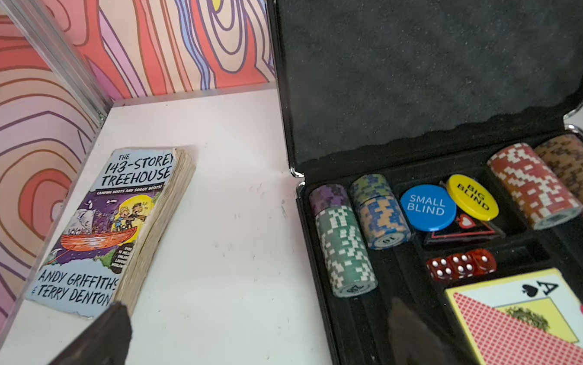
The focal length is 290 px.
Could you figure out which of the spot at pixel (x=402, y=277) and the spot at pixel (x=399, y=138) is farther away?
the spot at pixel (x=399, y=138)
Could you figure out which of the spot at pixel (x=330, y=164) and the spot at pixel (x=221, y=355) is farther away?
the spot at pixel (x=330, y=164)
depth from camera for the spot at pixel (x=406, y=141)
34.1cm
